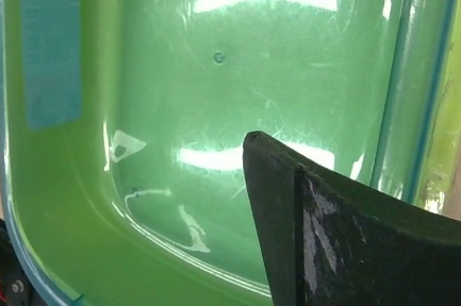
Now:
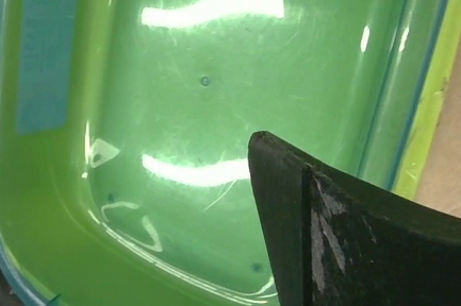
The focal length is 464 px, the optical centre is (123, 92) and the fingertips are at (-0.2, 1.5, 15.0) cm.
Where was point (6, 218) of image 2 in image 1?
[27, 217]
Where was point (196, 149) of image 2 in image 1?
[216, 133]
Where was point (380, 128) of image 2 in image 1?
[401, 83]
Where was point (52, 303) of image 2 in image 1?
[76, 303]
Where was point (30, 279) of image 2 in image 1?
[54, 279]
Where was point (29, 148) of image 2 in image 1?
[44, 143]
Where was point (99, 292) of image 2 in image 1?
[126, 291]
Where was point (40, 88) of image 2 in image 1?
[50, 81]
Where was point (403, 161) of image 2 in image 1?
[436, 123]
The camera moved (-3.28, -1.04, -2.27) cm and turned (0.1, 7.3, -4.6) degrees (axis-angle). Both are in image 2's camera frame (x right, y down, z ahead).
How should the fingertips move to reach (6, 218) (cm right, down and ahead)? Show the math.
Match in image 1: (27, 217)
Lens distortion: small
With the camera's turn undone = (27, 217) rotated by (-0.1, -7.3, 4.6) degrees = (-47, 212)
Disparity in x = -47 - 6 = -53 px
Pixels from centre = -47 - 123 = -170 px
Depth = (focal length · move right - pixels from centre · move ahead) / disparity = (464 · (-3.28) - (-170) · (-2.27)) / (-53) = (-1521.92 - 385.9) / (-53) = -1907.82 / (-53) = 36.0 cm
Right of the camera = (x - centre x) · depth / focal length = (6 - 123) · 36.0 / 464 = -9.1 cm
Down from the camera = (y - centre y) · depth / focal length = (218 - 92) · 36.0 / 464 = 9.8 cm
Offset = (right, down, depth) - fingertips = (-9.1, 9.8, 36.0) - (-0.2, 1.5, 15.0) = (-8.9, 8.3, 21.0) cm
Is that point where the fingertips would close? no
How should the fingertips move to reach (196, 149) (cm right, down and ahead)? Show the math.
Match in image 1: (216, 133)
Lens distortion: small
With the camera's turn undone = (216, 133) rotated by (-0.1, -7.3, 4.6) degrees = (152, 138)
Disparity in x = 152 - 196 = -44 px
Pixels from centre = 152 - 123 = 29 px
Depth = (focal length · move right - pixels from centre · move ahead) / disparity = (464 · (-3.28) - 29 · (-2.27)) / (-44) = (-1521.92 - (-65.83)) / (-44) = -1456.09 / (-44) = 33.1 cm
Right of the camera = (x - centre x) · depth / focal length = (196 - 123) · 33.1 / 464 = 5.2 cm
Down from the camera = (y - centre y) · depth / focal length = (149 - 92) · 33.1 / 464 = 4.1 cm
Offset = (right, down, depth) - fingertips = (5.2, 4.1, 33.1) - (-0.2, 1.5, 15.0) = (5.4, 2.6, 18.1) cm
Is that point where the fingertips would close? no
